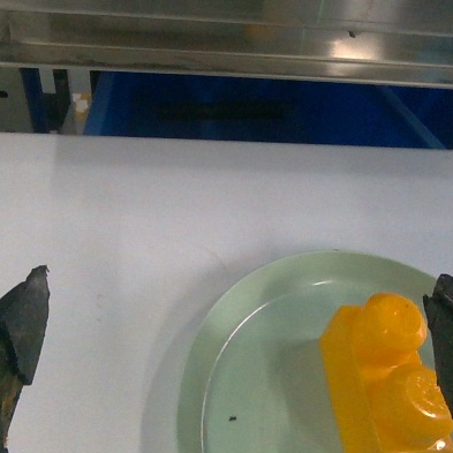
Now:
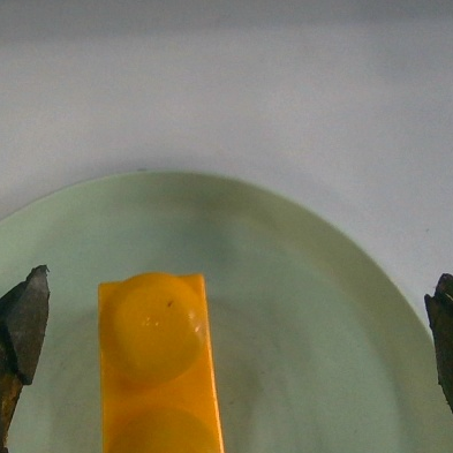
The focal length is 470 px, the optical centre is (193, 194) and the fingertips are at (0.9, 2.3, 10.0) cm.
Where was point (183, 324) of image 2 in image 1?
[417, 316]
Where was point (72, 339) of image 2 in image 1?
[292, 358]
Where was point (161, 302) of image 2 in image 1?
[402, 304]
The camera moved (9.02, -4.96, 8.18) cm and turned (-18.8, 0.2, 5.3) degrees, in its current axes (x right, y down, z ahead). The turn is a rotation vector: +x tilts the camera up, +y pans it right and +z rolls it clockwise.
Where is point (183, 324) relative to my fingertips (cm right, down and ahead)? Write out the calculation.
In image 1: (417, 316)
Lens distortion: small
Corrected for the turn = (417, 316) rotated by (18.8, -0.2, -5.3) degrees = (413, 139)
Shift in x = 413 − 183 = 230 px
Pixels from centre = 413 − 193 = 220 px
Depth = (focal length × move right − pixels from centre × move ahead) ÷ shift = (470 × 9.02 − 220 × 8.18) ÷ 230 = (4239.4 − 1799.6) ÷ 230 = 2439.8 ÷ 230 = 10.6 cm
Right of the camera = (x − centre x) × depth ÷ focal length = (183 − 193) × 10.6 ÷ 470 = -0.2 cm
Down from the camera = (y − centre y) × depth ÷ focal length = (324 − 194) × 10.6 ÷ 470 = 2.9 cm
Offset = (right, down, depth) − fingertips = (-0.2, 2.9, 10.6) − (0.9, 2.3, 10.0) = (-1.1, 0.6, 0.6) cm
Between the fingers? yes
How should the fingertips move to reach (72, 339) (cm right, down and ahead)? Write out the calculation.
In image 1: (292, 358)
Lens distortion: small
Corrected for the turn = (292, 358) rotated by (18.8, -0.2, -5.3) degrees = (292, 189)
Shift in x = 292 − 72 = 220 px
Pixels from centre = 292 − 193 = 99 px
Depth = (focal length × move right − pixels from centre × move ahead) ÷ shift = (470 × 9.02 − 99 × 8.18) ÷ 220 = (4239.4 − 809.82) ÷ 220 = 3429.58 ÷ 220 = 15.6 cm
Right of the camera = (x − centre x) × depth ÷ focal length = (72 − 193) × 15.6 ÷ 470 = -4.0 cm
Down from the camera = (y − centre y) × depth ÷ focal length = (339 − 194) × 15.6 ÷ 470 = 4.8 cm
Offset = (right, down, depth) − fingertips = (-4.0, 4.8, 15.6) − (0.9, 2.3, 10.0) = (-4.9, 2.5, 5.6) cm
Between the fingers? no
